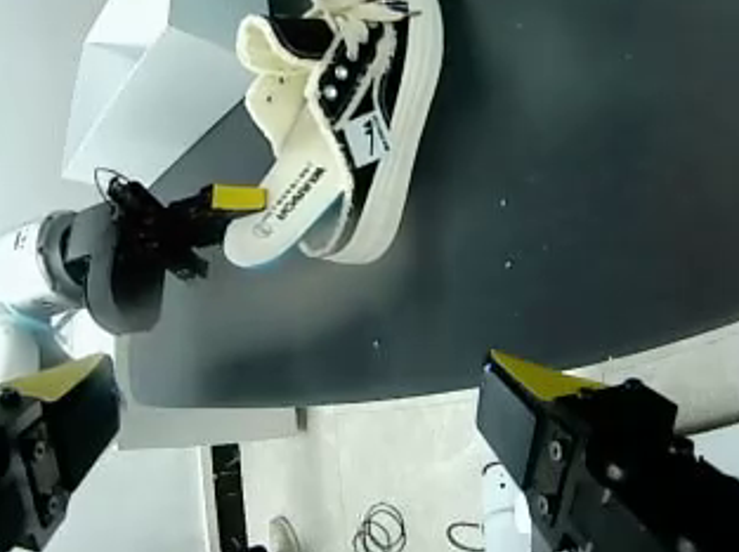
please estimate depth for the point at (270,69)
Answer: 34.9 cm
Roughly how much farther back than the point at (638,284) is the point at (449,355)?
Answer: 8.4 cm
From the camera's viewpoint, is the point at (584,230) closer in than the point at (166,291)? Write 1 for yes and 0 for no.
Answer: 1
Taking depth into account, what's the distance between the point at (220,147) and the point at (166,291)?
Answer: 21.7 cm
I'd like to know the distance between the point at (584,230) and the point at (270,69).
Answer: 25.3 cm
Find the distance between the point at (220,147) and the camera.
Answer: 58.4 cm
